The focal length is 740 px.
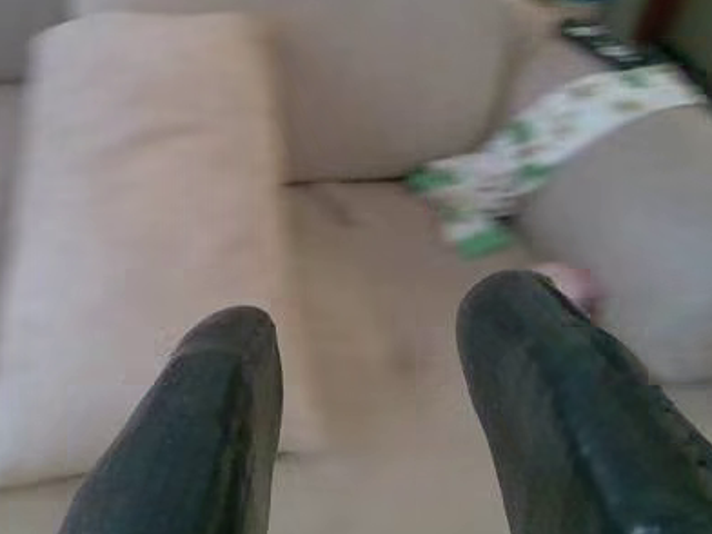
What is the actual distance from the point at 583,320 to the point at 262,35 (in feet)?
2.804

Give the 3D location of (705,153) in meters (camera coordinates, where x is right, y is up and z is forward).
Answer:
(0.413, 0.135, 0.909)

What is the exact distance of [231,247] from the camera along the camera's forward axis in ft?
2.186

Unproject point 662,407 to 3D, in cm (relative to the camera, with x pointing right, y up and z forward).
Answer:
(2.8, -1.3, 7.0)

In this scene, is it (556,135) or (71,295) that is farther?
(556,135)

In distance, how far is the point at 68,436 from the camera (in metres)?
0.568

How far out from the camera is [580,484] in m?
0.066

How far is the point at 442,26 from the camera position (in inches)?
38.70

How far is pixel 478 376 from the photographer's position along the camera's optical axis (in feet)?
0.322

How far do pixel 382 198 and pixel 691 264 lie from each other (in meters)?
0.377

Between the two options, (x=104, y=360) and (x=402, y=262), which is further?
(x=402, y=262)

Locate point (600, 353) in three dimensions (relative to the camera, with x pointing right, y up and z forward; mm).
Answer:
(24, -9, 76)

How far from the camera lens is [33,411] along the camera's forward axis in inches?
22.43

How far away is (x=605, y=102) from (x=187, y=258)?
59.9 centimetres

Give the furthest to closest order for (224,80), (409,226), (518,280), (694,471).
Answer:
(409,226), (224,80), (518,280), (694,471)

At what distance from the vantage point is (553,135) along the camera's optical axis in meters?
0.964

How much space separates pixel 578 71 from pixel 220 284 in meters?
0.632

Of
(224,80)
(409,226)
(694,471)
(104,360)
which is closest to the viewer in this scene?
(694,471)

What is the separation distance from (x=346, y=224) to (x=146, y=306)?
1.247ft

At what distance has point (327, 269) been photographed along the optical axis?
867 millimetres

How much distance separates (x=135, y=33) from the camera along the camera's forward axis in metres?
0.820

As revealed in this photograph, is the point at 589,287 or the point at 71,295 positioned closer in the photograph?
the point at 71,295
